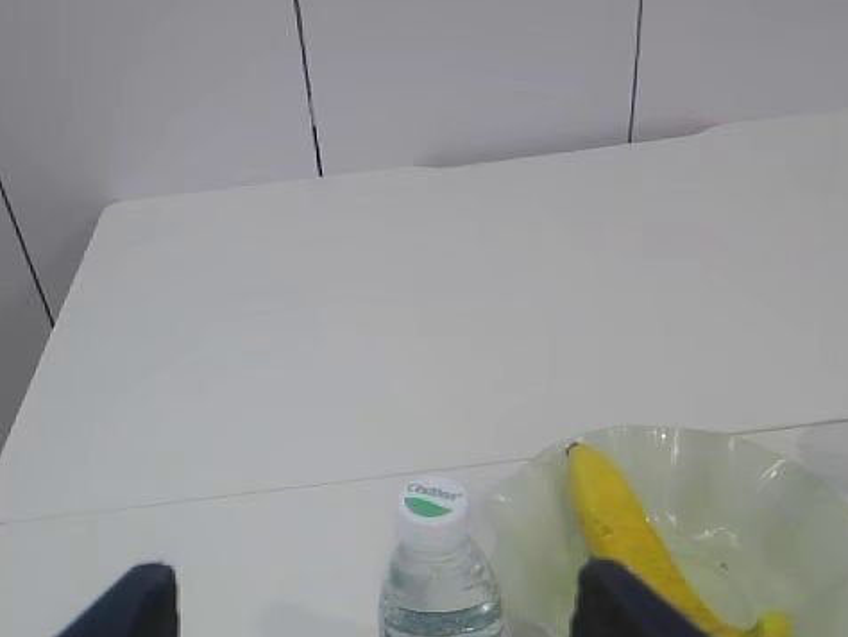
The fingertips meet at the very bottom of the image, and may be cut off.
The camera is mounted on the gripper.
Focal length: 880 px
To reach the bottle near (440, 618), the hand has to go right.
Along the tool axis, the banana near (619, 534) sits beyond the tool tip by 35.5 cm.
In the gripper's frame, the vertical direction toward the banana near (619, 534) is down.
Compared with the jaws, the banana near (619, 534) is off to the right.
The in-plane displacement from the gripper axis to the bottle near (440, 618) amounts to 3.3 cm to the right and 15.7 cm down.
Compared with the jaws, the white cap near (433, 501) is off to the right.
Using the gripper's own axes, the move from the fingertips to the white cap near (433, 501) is 2.8 cm to the right, 9.9 cm down and 21.9 cm forward.
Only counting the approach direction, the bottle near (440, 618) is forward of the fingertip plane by 22.1 cm.
